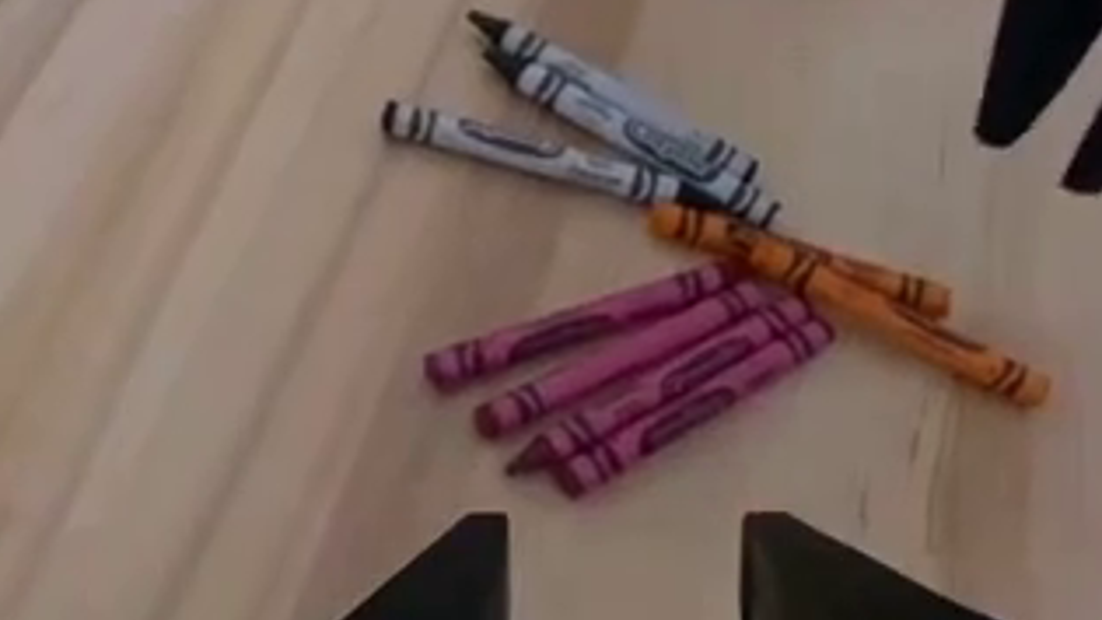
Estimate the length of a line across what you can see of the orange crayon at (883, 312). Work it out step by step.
Physical size ≈ 10.9 cm
Opposite edges: (665, 208), (1047, 390)
Size in the image = √((1047 − 665)² + (390 − 208)²) = 423 px
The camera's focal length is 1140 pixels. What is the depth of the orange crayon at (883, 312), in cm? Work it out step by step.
Distance = focal length × physical size ÷ size in the image = 1140 × 10.9 ÷ 423 = 29.4 cm
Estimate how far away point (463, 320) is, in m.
0.28
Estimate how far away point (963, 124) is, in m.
0.34
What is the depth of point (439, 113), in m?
0.30
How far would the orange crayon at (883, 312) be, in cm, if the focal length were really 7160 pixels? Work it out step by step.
Distance = focal length × physical size ÷ size in the image = 7160 × 10.9 ÷ 423 = 184.5 cm
